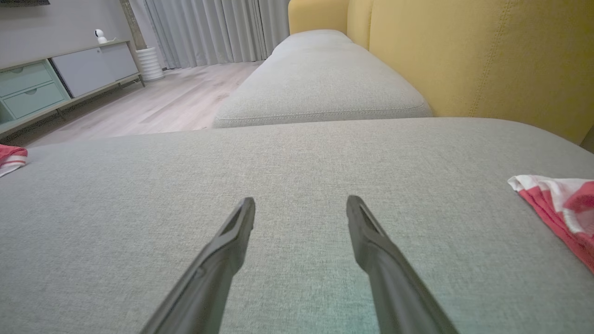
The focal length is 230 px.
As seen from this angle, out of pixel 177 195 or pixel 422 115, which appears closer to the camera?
pixel 177 195

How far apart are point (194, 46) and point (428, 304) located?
4.189m

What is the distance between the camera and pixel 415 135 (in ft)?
1.009

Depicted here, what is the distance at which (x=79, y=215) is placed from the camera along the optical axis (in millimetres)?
220

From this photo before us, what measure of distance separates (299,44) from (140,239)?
4.842 feet

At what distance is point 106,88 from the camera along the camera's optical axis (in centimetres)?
241.8

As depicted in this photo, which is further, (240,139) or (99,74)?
(99,74)

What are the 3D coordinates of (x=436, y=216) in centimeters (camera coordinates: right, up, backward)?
(11.3, -2.5, -18.4)

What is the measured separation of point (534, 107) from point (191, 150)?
630 millimetres

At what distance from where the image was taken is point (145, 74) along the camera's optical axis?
275.5 cm

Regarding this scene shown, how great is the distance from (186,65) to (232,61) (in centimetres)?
74.3

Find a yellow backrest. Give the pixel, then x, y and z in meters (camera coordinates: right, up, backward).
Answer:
(487,56), at (0.360, 0.245, -0.416)

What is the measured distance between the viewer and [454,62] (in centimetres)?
49.1

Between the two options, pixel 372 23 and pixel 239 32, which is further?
pixel 239 32

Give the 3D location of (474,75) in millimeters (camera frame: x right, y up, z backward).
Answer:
(358, 222, -447)

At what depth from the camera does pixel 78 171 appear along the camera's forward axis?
30.0 centimetres

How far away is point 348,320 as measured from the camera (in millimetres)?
132

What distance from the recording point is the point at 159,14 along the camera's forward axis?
3104mm
